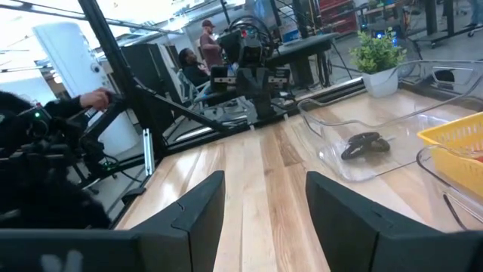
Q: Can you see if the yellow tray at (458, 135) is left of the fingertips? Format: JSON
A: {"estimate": false}
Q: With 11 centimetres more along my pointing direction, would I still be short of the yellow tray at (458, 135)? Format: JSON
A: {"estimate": true}
